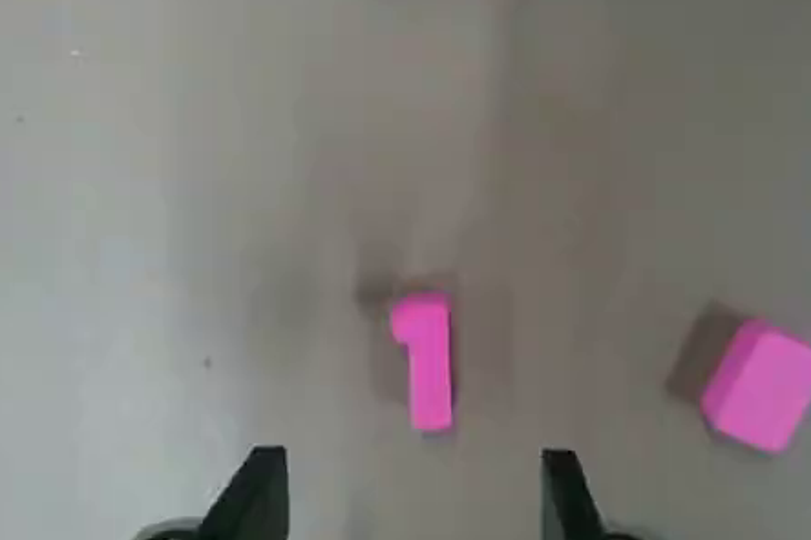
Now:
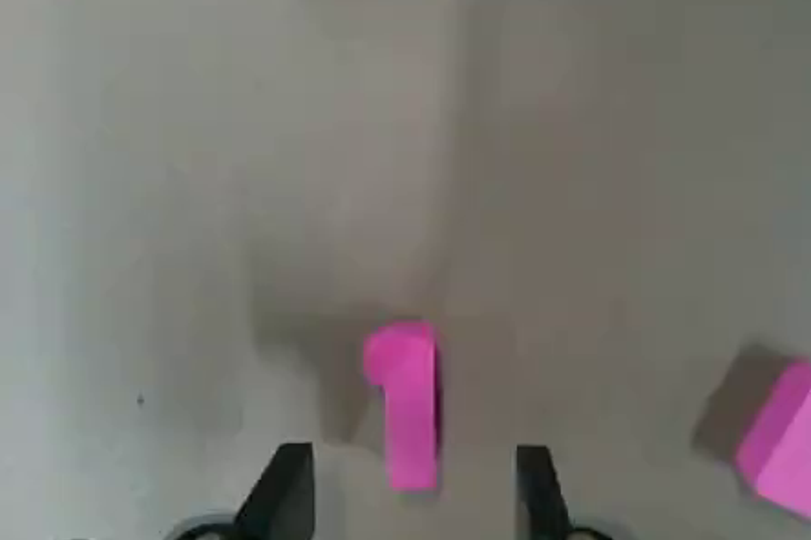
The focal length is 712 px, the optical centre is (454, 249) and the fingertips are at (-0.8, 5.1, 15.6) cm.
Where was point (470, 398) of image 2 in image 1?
[480, 355]
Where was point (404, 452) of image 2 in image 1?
[425, 401]
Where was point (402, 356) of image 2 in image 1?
[423, 320]
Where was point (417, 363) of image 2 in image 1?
[435, 326]
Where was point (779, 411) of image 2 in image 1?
[734, 361]
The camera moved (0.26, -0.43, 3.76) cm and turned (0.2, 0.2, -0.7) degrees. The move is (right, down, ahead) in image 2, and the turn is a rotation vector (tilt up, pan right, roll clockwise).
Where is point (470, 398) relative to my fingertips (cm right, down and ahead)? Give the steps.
Same point in image 1: (480, 355)
Lens distortion: small
Without the rotation = (480, 355) rotated by (-0.2, -0.2, 0.7) degrees = (476, 358)
Shift in y = 358 - 398 = -40 px
Pixels from centre = 358 - 249 = 109 px
Depth = (focal length * move down - pixels from centre * move ahead) / shift = (712 * (-0.43) - 109 * 3.76) / (-40) = (-306.16 - 409.84) / (-40) = -716 / (-40) = 17.9 cm
Right of the camera = (x - centre x) * depth / focal length = (470 - 454) * 17.9 / 712 = 0.4 cm
Down from the camera = (y - centre y) * depth / focal length = (398 - 249) * 17.9 / 712 = 3.7 cm
From the fingertips = (right, down, depth) - fingertips = (0.4, 3.7, 17.9) - (-0.8, 5.1, 15.6) = (1.2, -1.4, 2.3) cm
Between the fingers? no
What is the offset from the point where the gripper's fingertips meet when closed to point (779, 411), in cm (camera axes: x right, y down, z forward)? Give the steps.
Same point in image 1: (734, 361)
Lens distortion: small
Without the rotation = (734, 361) rotated by (-0.2, -0.2, 0.7) degrees = (730, 367)
Shift in x = 730 - 779 = -49 px
Pixels from centre = 730 - 454 = 276 px
Depth = (focal length * move right - pixels from centre * move ahead) / shift = (712 * 0.26 - 276 * 3.76) / (-49) = (185.12 - 1037.76) / (-49) = -852.64 / (-49) = 17.4 cm
Right of the camera = (x - centre x) * depth / focal length = (779 - 454) * 17.4 / 712 = 7.9 cm
Down from the camera = (y - centre y) * depth / focal length = (411 - 249) * 17.4 / 712 = 4.0 cm
From the fingertips = (right, down, depth) - fingertips = (7.9, 4.0, 17.4) - (-0.8, 5.1, 15.6) = (8.7, -1.1, 1.8) cm
Between the fingers? no
